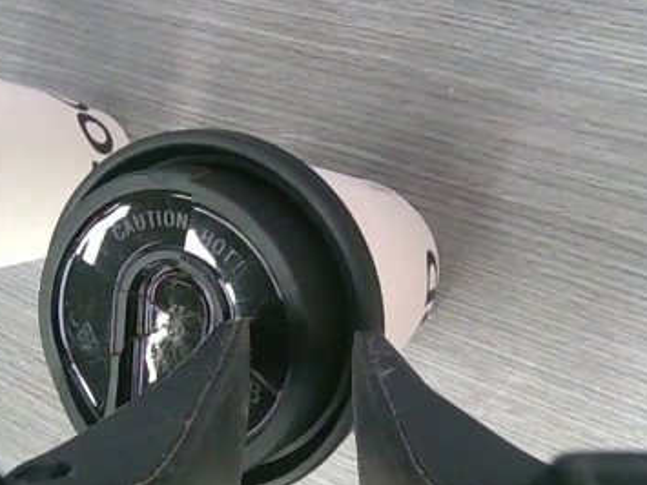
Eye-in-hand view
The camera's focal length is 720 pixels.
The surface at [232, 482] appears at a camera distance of 11.4 centimetres.
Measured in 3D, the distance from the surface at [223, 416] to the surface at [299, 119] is 19.0 centimetres.
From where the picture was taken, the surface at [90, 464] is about 7.6 centimetres away.
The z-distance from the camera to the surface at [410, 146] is 26.2 centimetres.
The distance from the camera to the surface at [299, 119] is 27.9 centimetres.
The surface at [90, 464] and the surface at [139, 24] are 26.3 centimetres apart.
